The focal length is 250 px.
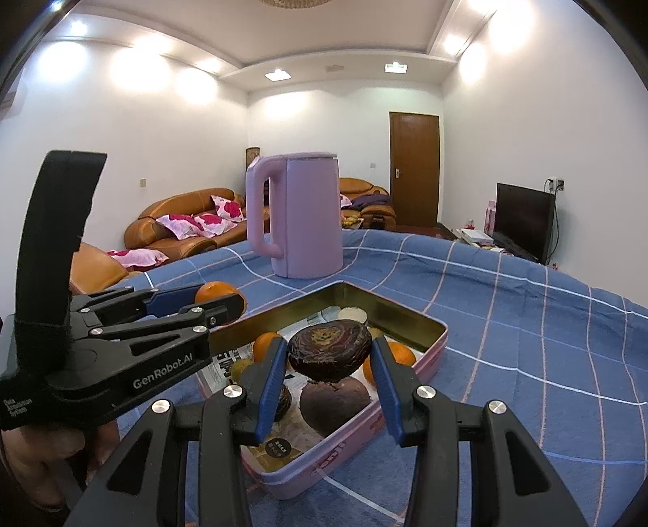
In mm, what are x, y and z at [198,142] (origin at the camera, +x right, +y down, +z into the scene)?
(-1818, -1937, 2792)

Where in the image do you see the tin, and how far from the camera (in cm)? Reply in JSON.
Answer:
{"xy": [405, 320], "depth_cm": 24.2}

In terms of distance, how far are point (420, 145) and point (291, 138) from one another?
2.259m

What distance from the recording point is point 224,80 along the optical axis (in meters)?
2.940

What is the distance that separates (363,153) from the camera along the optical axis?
3828 millimetres

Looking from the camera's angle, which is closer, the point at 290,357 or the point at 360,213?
the point at 290,357

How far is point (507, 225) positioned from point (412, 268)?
1.728 metres

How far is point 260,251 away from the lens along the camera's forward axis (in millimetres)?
384

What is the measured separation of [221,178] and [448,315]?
4014 mm

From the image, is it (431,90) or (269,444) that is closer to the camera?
(269,444)

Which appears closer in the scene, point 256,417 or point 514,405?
point 256,417

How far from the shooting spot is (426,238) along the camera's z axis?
1.395ft

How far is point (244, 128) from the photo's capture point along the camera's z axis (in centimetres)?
384.6

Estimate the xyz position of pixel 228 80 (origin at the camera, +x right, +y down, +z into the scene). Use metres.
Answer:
(-1.671, -3.374, 2.987)

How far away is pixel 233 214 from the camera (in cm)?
283.6

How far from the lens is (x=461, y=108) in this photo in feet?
8.021

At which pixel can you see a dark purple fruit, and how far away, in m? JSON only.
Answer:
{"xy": [330, 349], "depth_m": 0.112}

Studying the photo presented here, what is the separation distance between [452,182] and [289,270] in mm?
3817

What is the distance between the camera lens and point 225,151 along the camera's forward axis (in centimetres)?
345.3
